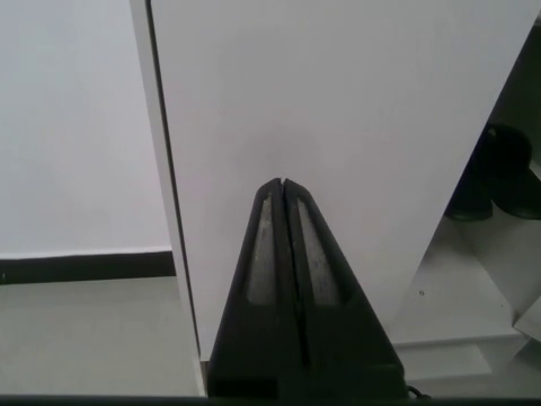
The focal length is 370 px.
> Where along the depth axis is the spot at (53,40), counting from the camera in cm? Roughly is fine.
around 47 centimetres
> The black slippers at (507,185) further away than the spot at (239,80)? Write 1 for yes and 0 for no.
1
> How far from the camera would you say the spot at (62,59) is in cm? Roughly is fine.
around 48 centimetres
> what is distance between the black slippers at (507,185) and the spot at (5,206)
In cm, please. Roughly is fine.
around 77 centimetres
> What distance is the spot at (67,254) from the camera at in cm? Roughly is fine.
around 70 centimetres
> So how far away from us is the spot at (5,206) in this picture in cm? Roughly is fine.
around 62 centimetres
> Guess how far the spot at (317,130) is from the lens. In cm, please. Roughly is fine.
around 27 centimetres
